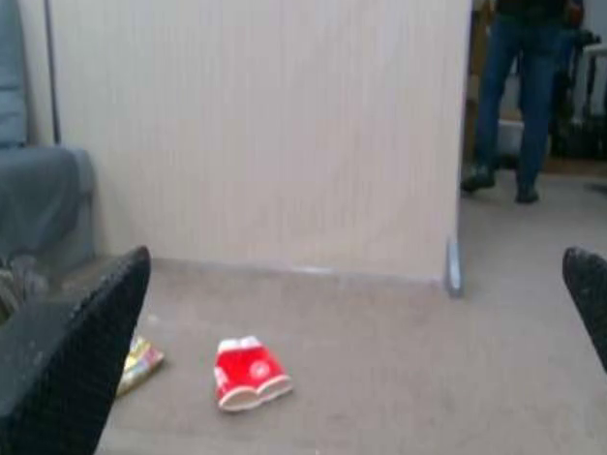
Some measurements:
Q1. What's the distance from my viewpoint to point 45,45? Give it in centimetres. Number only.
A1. 157.3

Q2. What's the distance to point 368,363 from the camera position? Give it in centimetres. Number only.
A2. 97.5

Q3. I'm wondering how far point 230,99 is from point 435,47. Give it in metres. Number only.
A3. 0.638

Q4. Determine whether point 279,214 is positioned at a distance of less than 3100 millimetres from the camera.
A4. yes

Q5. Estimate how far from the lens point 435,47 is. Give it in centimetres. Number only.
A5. 139.8

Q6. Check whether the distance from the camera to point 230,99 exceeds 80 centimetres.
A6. yes

